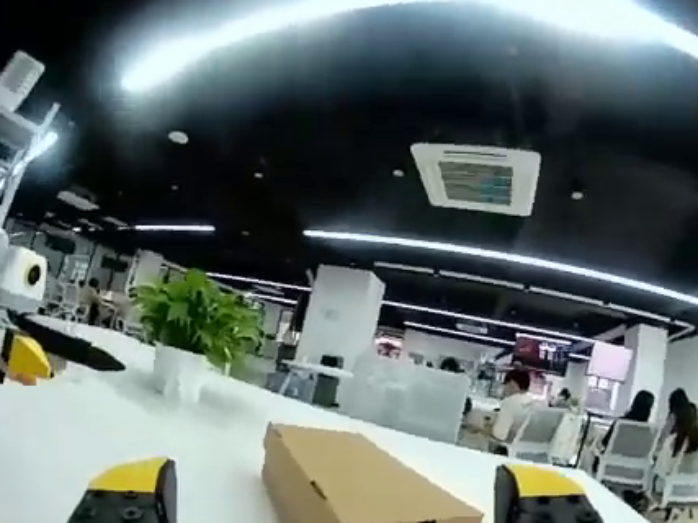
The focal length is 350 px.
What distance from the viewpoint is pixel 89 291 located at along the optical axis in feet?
13.887

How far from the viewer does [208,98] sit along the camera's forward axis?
7.936ft

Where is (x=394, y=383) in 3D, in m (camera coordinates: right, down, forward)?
(0.173, 0.441, 1.198)

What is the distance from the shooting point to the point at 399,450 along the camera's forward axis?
0.785 metres

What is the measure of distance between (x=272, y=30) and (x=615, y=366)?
4.019 m

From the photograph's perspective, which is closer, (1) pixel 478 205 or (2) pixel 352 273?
(1) pixel 478 205

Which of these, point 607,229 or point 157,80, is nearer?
point 157,80

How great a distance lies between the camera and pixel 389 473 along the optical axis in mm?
338

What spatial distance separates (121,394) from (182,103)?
2.679 m

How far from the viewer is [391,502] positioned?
25.1cm

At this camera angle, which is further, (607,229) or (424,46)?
(607,229)

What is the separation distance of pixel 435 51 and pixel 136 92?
2.381m

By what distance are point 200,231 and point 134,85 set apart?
308.3 centimetres

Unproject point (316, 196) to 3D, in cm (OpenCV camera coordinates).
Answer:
(-34.8, -71.4, 373.1)

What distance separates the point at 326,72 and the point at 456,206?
163.2 centimetres

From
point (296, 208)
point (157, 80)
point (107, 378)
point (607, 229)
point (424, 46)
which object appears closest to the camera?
point (107, 378)

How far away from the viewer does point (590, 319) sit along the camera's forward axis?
4.799 m

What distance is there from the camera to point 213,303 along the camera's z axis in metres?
0.781

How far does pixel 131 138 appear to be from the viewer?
2966 millimetres

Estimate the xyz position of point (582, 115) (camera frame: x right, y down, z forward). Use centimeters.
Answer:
(155.5, -104.0, 175.6)

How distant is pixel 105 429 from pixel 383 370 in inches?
39.46

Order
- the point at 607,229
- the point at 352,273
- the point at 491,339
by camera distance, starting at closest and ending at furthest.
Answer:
the point at 607,229, the point at 491,339, the point at 352,273

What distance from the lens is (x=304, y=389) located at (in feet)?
13.685
